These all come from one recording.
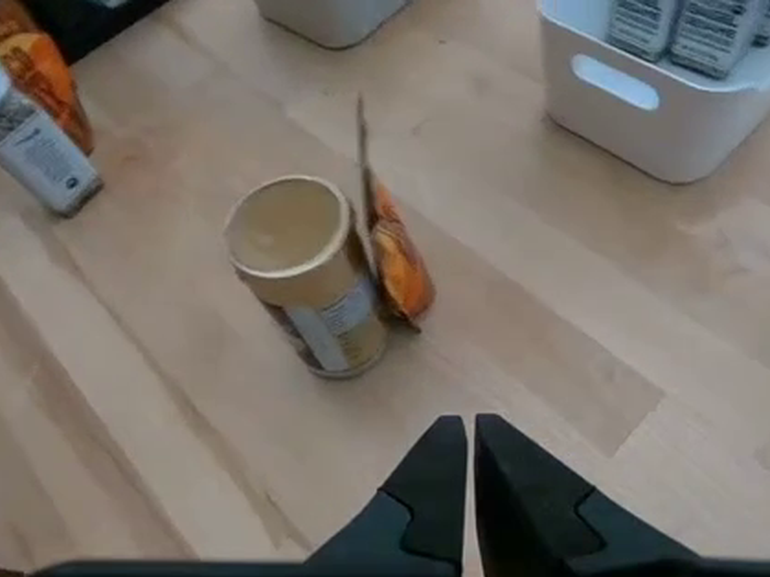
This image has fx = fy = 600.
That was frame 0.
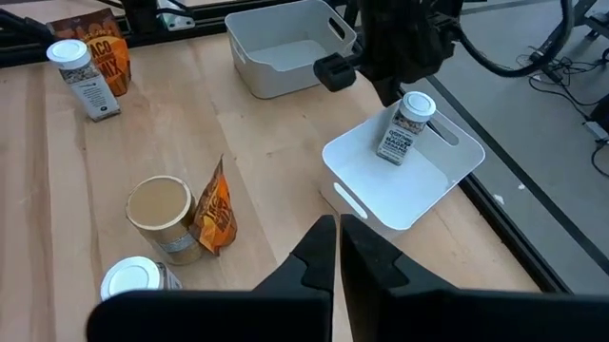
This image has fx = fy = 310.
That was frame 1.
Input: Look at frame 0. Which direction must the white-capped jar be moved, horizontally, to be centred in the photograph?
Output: right
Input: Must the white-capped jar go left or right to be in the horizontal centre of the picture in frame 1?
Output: left
